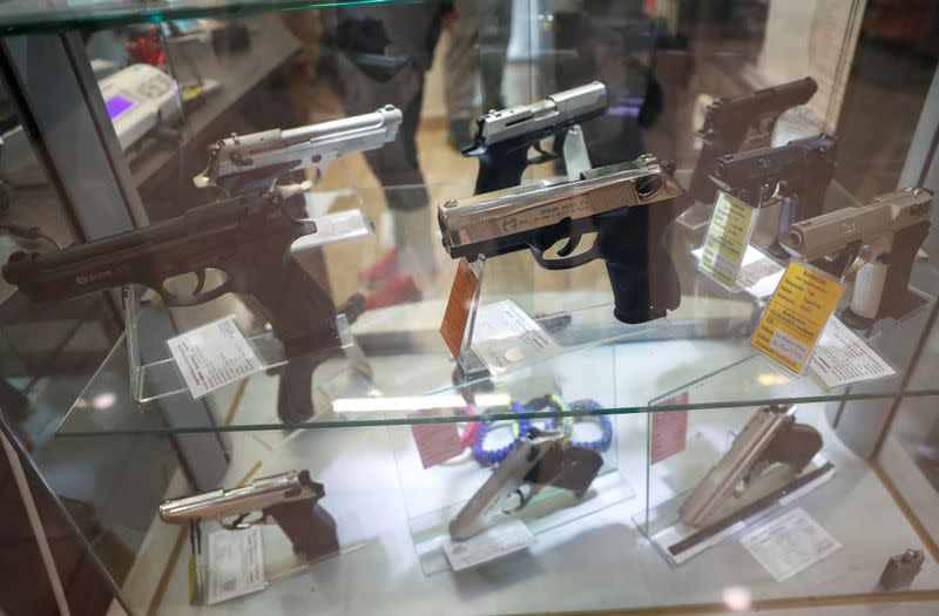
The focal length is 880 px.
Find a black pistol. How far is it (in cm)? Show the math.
Pixel: (528, 134)
Edge pixels: (477, 175), (605, 86)
Span in pixels = √((605 − 477)² + (175 − 86)²) = 156 px
Actual span ≈ 14.3 cm
Distance from the camera = focal length × actual span ÷ span in pixels = 880 × 14.3 ÷ 156 = 80.7 cm
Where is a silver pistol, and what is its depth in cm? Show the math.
Pixel: (576, 215)
Edge pixels: (438, 212), (663, 238)
Span in pixels = √((663 − 438)² + (238 − 212)²) = 226 px
Actual span ≈ 17.1 cm
Distance from the camera = focal length × actual span ÷ span in pixels = 880 × 17.1 ÷ 226 = 66.6 cm
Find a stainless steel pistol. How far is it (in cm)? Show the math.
Pixel: (527, 480)
Edge pixels: (450, 523), (588, 449)
Span in pixels = √((588 − 450)² + (523 − 449)²) = 157 px
Actual span ≈ 15.1 cm
Distance from the camera = focal length × actual span ÷ span in pixels = 880 × 15.1 ÷ 157 = 84.6 cm
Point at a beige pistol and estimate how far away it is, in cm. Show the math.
Pixel: (268, 503)
Edge pixels: (164, 501), (331, 518)
Span in pixels = √((331 − 164)² + (518 − 501)²) = 168 px
Actual span ≈ 15.3 cm
Distance from the camera = focal length × actual span ÷ span in pixels = 880 × 15.3 ÷ 168 = 80.1 cm
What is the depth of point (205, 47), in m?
0.997
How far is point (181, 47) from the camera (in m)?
0.967
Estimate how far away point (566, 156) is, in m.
0.852
